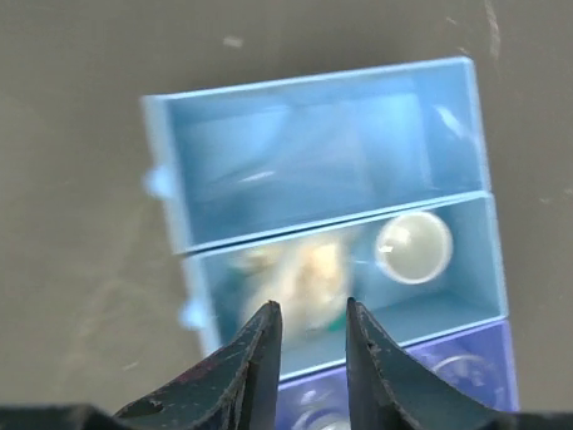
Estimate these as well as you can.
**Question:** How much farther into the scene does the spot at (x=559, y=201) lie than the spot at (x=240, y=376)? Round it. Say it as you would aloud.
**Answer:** eleven inches

